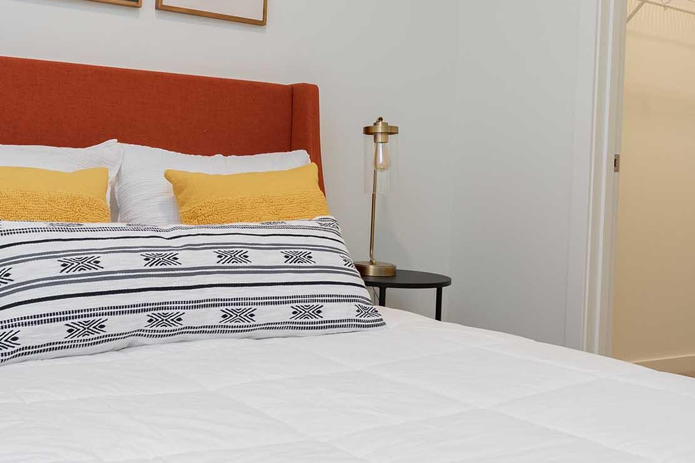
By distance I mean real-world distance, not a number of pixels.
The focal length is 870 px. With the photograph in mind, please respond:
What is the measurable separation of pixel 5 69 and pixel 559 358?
1.72 m

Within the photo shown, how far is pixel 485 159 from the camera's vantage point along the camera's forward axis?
3.42 m

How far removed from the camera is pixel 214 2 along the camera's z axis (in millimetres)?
2899

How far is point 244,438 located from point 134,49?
192 cm

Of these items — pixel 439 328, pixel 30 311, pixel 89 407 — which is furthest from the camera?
pixel 439 328

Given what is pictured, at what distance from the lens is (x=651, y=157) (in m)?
4.40

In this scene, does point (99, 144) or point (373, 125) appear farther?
point (373, 125)

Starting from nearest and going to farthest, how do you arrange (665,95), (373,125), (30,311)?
(30,311)
(373,125)
(665,95)

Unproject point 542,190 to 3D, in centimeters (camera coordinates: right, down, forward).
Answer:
(70, -15, 318)

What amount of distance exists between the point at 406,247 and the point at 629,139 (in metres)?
1.53

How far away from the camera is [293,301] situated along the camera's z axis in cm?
193

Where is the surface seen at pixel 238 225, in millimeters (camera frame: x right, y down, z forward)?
(-256, -14, 2019)

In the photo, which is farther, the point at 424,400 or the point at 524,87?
the point at 524,87

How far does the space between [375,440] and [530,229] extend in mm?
2180

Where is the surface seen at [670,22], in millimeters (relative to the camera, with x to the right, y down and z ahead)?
(1617, -1051, 4472)

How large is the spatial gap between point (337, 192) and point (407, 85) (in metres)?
0.53

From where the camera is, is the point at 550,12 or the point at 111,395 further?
the point at 550,12

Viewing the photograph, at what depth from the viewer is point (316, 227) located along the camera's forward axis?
2159 millimetres

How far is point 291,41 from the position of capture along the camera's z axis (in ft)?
10.2

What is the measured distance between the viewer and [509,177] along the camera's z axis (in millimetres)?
3311

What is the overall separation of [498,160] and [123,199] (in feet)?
5.24

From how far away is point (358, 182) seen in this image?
3281 millimetres

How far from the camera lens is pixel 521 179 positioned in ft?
10.7
